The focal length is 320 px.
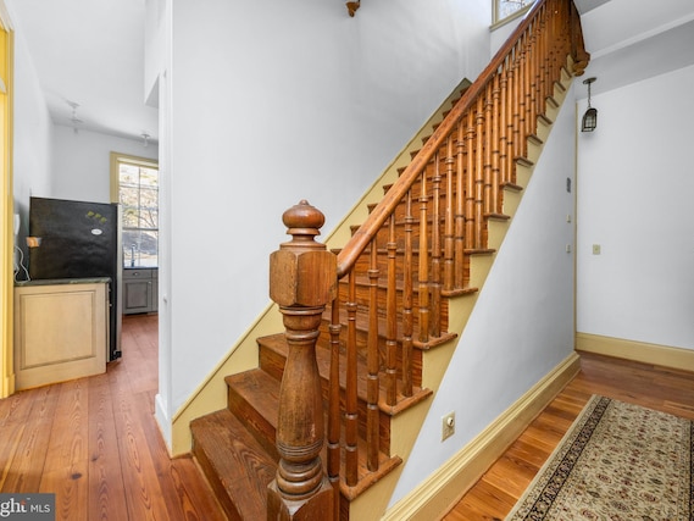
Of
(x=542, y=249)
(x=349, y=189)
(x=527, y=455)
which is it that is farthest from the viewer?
(x=349, y=189)

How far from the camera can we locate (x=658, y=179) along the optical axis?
115 inches

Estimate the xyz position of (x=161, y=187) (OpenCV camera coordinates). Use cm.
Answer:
(-106, -42, 191)

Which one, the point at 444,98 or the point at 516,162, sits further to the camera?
the point at 444,98

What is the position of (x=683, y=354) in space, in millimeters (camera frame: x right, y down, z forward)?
(3025, 842, 2761)

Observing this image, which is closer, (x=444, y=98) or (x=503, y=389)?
(x=503, y=389)

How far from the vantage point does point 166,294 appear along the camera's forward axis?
1.80 m

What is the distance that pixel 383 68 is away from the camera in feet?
8.96

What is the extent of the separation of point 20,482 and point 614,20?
455cm

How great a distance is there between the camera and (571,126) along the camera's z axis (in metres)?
2.55

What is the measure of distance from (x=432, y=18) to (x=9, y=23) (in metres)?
3.43

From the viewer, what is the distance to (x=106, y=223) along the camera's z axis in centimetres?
325

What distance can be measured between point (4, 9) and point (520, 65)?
11.3ft

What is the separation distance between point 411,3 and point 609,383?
3752 millimetres

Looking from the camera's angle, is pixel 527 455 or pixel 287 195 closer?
pixel 527 455

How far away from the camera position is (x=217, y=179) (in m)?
1.87

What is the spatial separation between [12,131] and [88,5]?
3.84 feet

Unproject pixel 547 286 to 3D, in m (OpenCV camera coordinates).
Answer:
(1.41, 0.18, 2.20)

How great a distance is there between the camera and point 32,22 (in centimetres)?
293

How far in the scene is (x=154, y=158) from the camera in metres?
5.92

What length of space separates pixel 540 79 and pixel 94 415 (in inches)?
144

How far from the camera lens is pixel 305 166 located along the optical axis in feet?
7.39

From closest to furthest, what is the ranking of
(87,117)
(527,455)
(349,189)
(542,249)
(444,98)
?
1. (527,455)
2. (542,249)
3. (349,189)
4. (444,98)
5. (87,117)
